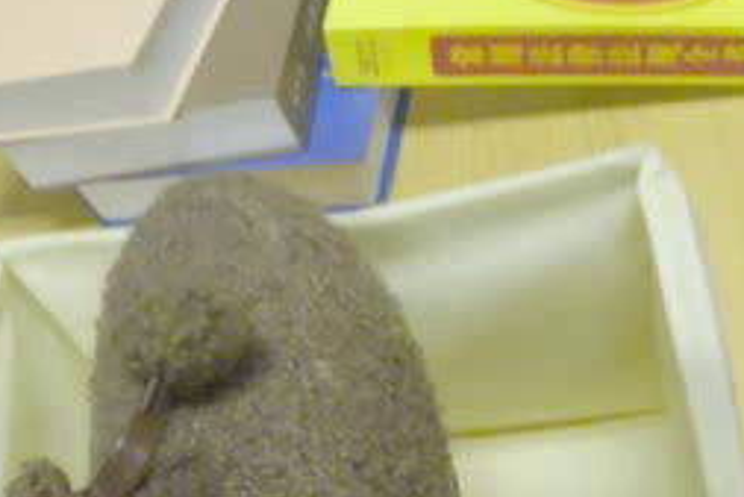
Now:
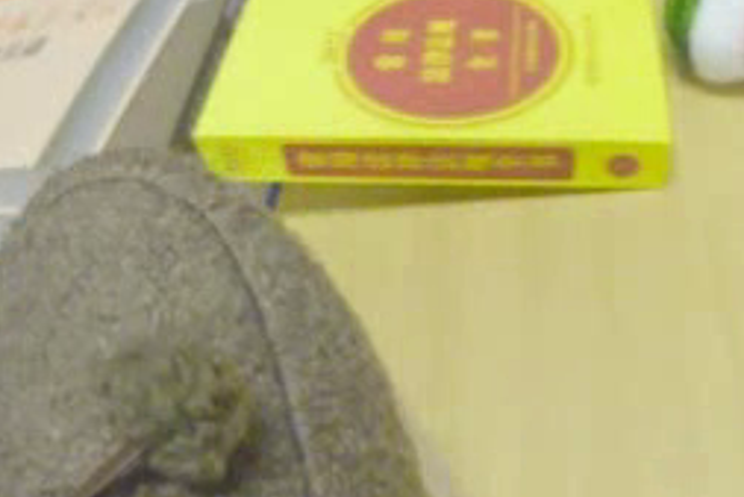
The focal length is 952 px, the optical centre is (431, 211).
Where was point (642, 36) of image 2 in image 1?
out of view
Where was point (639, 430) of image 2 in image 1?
out of view
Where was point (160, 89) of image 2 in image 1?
out of view
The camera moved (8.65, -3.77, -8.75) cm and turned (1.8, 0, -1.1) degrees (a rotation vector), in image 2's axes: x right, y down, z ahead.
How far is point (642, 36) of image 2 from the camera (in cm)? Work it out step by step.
Same point in image 1: out of view, so can't triangulate
Estimated depth: about 56.8 cm
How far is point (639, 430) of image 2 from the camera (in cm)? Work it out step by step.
Same point in image 1: out of view, so can't triangulate
Estimated depth: about 41.9 cm
